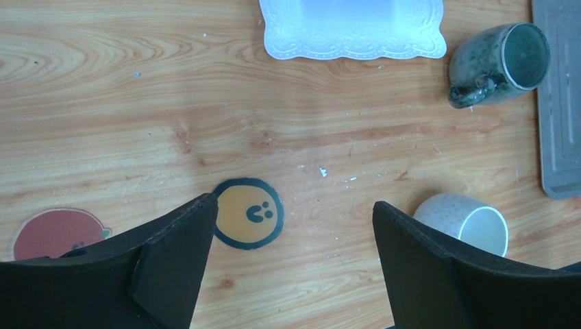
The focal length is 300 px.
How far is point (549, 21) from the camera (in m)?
0.476
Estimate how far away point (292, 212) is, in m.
0.359
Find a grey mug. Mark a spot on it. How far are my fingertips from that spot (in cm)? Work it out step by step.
Where the fingertips would meet: at (294, 204), depth ≈ 14.9 cm
Grey mug: at (499, 64), depth ≈ 33.9 cm
Forward = object depth - fingertip depth = 33.9 - 14.9 = 19.0 cm
Right of the fingertips ≈ 23.6 cm
Down from the fingertips ≈ -13.8 cm
Distance = √(forward² + right² + down²) = √(19.0² + 23.6² + (-13.8)²) = 33.3 cm
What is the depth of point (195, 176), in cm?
32.5
